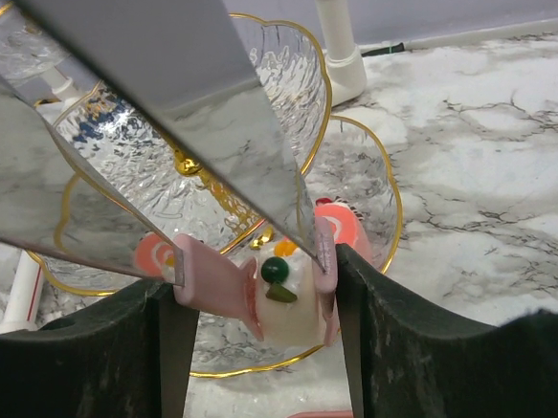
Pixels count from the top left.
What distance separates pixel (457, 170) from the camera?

About 294 mm.

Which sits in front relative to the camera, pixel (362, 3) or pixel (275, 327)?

Pixel (275, 327).

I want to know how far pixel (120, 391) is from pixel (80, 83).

About 587 mm.

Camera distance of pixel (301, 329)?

About 140 mm.

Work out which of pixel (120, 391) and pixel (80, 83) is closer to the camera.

Pixel (120, 391).

